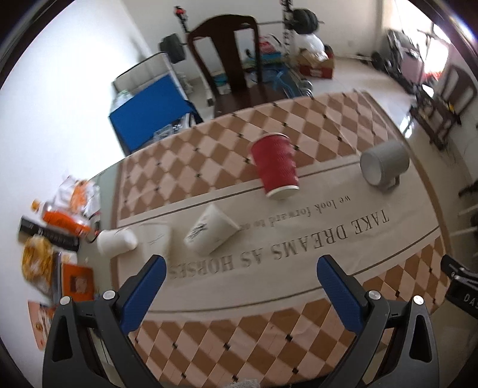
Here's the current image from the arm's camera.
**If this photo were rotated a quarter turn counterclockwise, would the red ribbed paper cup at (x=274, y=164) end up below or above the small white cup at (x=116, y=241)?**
Above

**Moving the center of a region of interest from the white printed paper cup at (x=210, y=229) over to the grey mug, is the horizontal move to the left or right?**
Right

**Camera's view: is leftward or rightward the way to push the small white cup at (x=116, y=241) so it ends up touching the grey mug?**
Rightward

